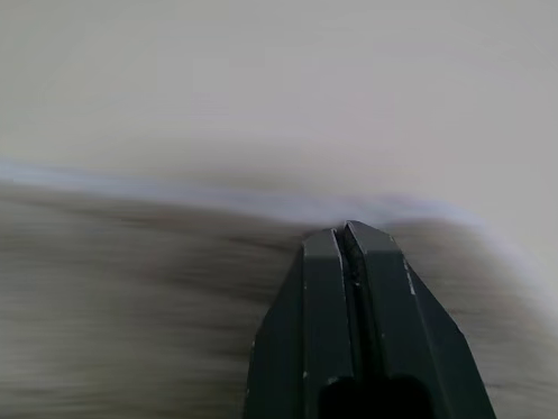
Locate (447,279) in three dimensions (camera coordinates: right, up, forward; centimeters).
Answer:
(3.2, -1.3, 8.4)

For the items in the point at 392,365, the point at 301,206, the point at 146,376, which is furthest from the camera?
the point at 301,206

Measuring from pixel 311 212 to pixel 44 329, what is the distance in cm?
6.1

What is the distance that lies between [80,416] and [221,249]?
0.121 ft

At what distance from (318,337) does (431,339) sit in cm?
1.6

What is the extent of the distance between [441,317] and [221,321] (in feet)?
0.130

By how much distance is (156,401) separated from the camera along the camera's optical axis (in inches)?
2.95

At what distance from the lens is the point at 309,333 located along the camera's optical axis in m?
0.061

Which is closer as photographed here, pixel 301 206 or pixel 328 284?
pixel 328 284

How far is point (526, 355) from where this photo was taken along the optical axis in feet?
0.251

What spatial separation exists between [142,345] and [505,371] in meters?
0.065

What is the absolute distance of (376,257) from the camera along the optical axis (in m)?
0.071

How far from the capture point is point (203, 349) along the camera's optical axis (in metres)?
0.080

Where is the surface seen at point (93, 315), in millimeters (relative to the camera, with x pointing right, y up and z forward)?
(-32, -18, 78)

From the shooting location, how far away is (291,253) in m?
0.090

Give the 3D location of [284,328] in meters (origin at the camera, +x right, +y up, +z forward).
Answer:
(0.001, -0.017, 0.064)

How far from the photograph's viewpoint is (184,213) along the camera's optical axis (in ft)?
0.299

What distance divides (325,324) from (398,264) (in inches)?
0.65

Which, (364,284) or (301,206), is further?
(301,206)

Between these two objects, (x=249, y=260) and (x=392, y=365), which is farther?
(x=249, y=260)

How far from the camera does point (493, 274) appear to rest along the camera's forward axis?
84mm

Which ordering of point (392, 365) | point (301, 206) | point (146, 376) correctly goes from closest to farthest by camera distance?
point (392, 365) → point (146, 376) → point (301, 206)

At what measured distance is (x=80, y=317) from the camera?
7.8cm
